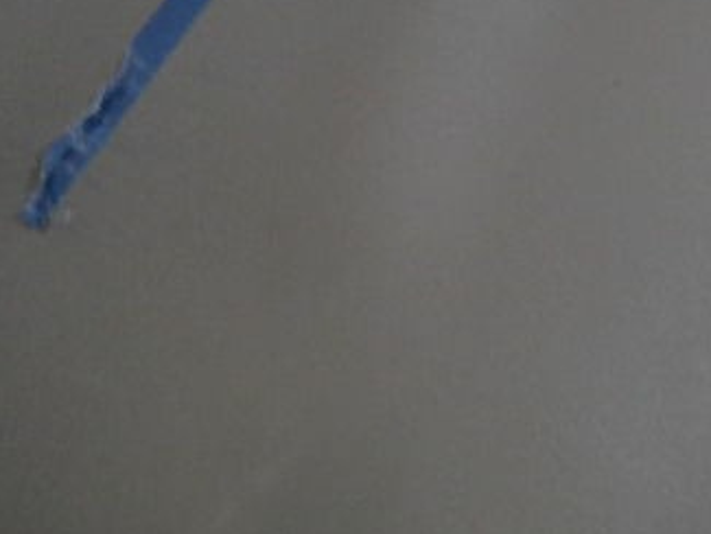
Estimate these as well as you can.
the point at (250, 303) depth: 24.8cm.
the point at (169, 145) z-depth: 26.7cm.
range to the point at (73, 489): 21.3cm.
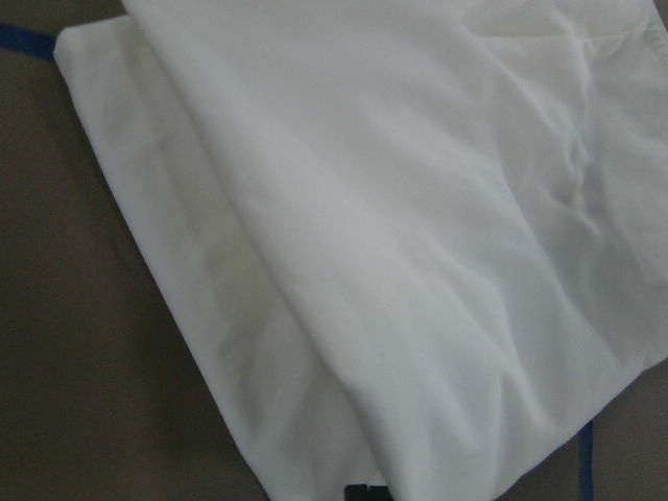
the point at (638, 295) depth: 27.1cm.
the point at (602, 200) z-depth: 27.5cm.
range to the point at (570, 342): 24.9cm.
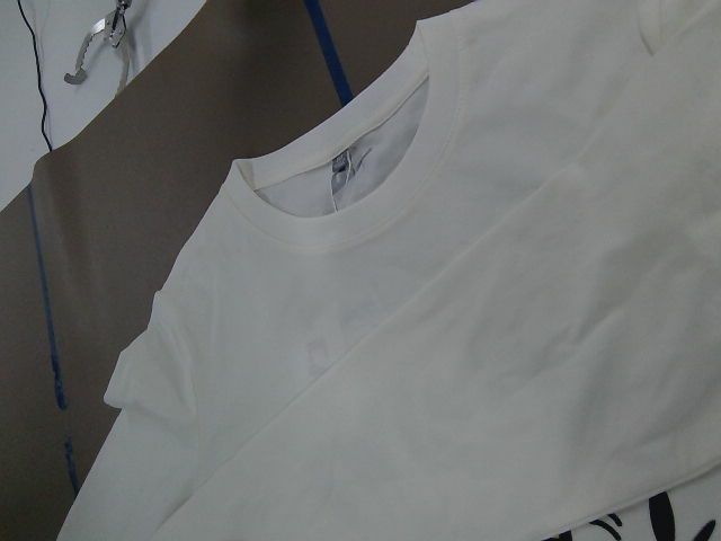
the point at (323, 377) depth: 34.3cm.
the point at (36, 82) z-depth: 81.0cm.
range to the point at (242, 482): 37.1cm.
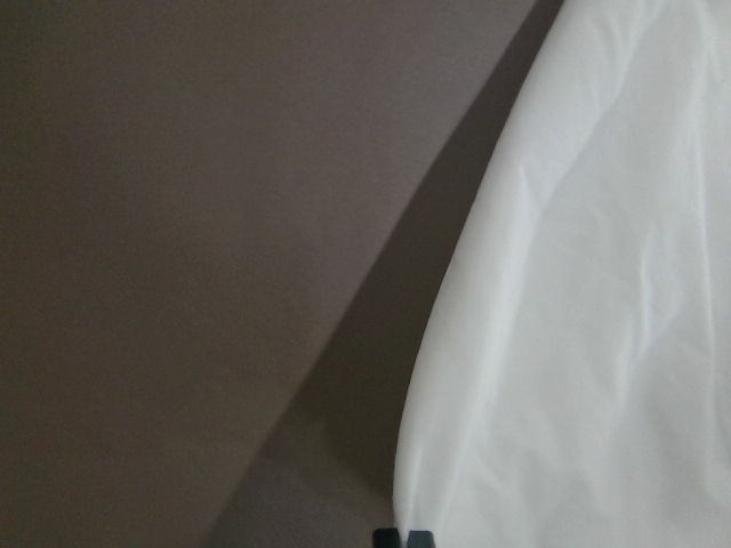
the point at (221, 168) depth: 20.5cm.
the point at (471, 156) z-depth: 25.3cm.
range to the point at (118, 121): 19.1cm.
